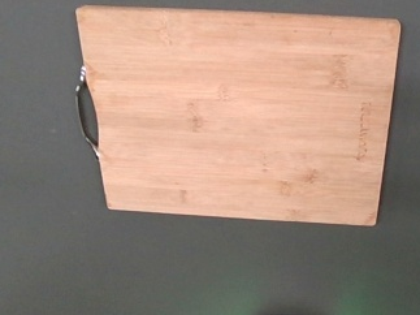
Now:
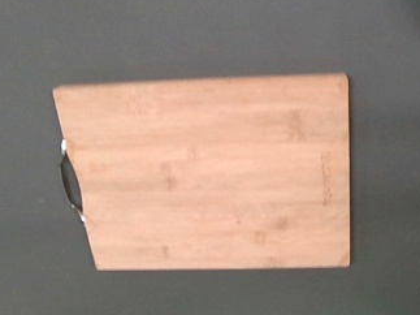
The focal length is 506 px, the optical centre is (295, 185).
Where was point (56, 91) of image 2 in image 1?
[80, 11]
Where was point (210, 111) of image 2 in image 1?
[247, 47]
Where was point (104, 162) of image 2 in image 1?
[126, 94]
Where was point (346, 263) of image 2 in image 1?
[372, 223]
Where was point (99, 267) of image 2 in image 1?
[111, 207]
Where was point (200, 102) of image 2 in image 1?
[238, 36]
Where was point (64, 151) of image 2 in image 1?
[83, 78]
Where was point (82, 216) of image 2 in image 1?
[97, 151]
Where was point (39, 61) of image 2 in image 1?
out of view
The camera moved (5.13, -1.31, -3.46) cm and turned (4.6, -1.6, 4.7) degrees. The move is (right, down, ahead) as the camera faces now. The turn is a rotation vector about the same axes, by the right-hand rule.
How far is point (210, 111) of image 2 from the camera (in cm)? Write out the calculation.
In image 1: (247, 47)
Lens distortion: small
With the camera's turn undone = (247, 47) rotated by (-4.6, 1.6, -4.7) degrees = (253, 94)
Parallax in x = 253 - 210 = 43 px
Pixels from centre = 253 - 295 = -42 px
Depth = (focal length * move right - pixels from centre * move ahead) / parallax = (506 * 5.13 - (-42) * (-3.46)) / 43 = (2595.78 - 145.32) / 43 = 2450.46 / 43 = 57.0 cm
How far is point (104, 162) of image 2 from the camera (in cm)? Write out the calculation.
In image 1: (126, 94)
Lens distortion: small
With the camera's turn undone = (126, 94) rotated by (-4.6, 1.6, -4.7) degrees = (138, 149)
Parallax in x = 138 - 104 = 34 px
Pixels from centre = 138 - 295 = -157 px
Depth = (focal length * move right - pixels from centre * move ahead) / parallax = (506 * 5.13 - (-157) * (-3.46)) / 34 = (2595.78 - 543.22) / 34 = 2052.56 / 34 = 60.4 cm
